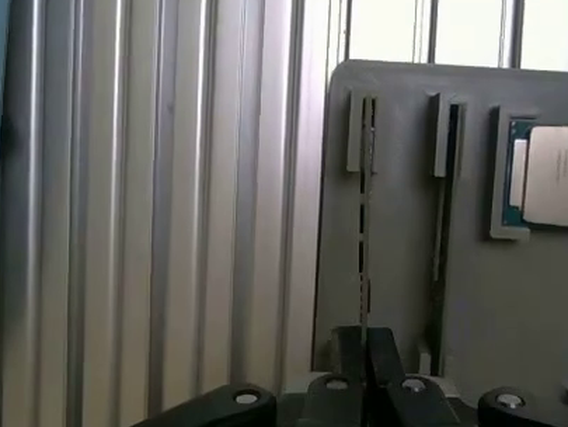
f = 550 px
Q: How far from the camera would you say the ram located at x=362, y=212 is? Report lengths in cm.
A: 24.8 centimeters
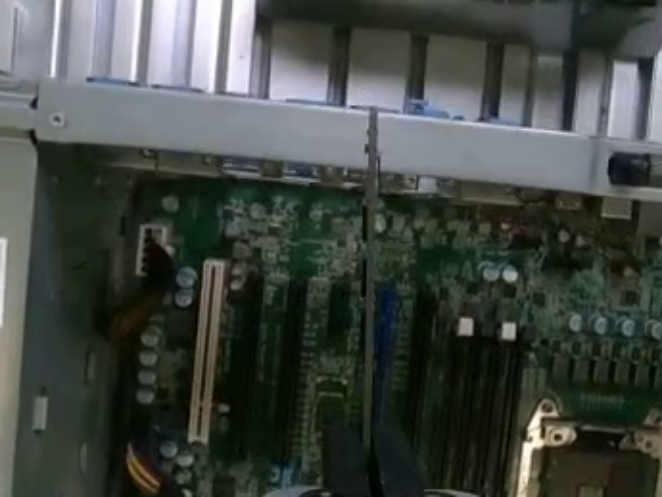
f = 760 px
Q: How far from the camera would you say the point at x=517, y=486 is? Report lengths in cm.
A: 38.3 centimeters
